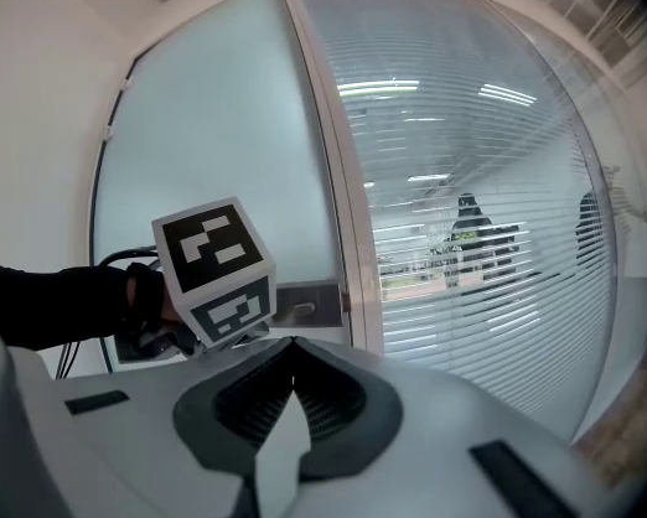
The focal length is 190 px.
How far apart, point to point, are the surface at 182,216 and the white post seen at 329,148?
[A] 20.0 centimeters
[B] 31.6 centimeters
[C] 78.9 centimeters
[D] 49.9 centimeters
B
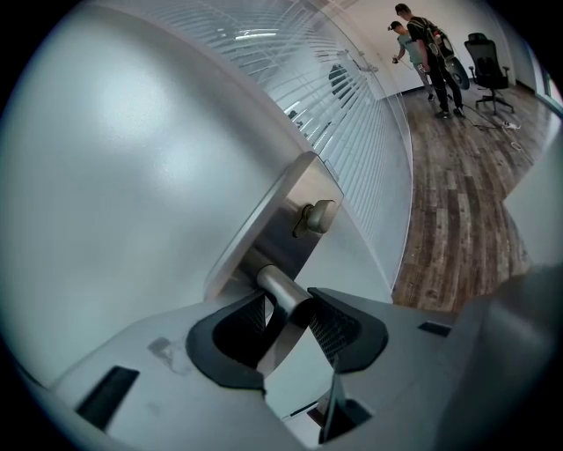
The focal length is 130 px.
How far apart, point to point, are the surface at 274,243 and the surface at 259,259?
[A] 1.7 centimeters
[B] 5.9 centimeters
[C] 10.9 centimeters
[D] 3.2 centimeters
A
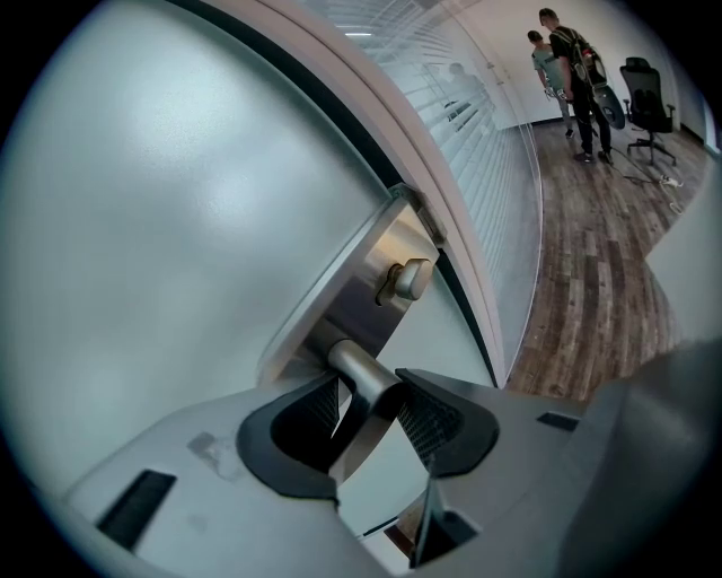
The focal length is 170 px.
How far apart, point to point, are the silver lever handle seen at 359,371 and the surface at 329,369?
2.2 centimeters.
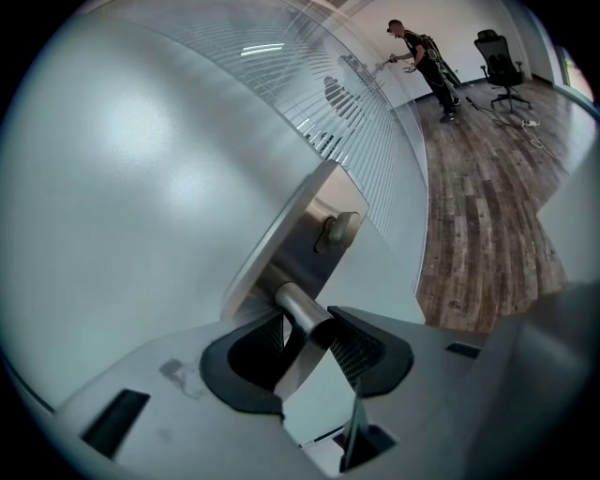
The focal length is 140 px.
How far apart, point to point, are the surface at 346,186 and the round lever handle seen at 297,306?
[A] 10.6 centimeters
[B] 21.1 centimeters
A
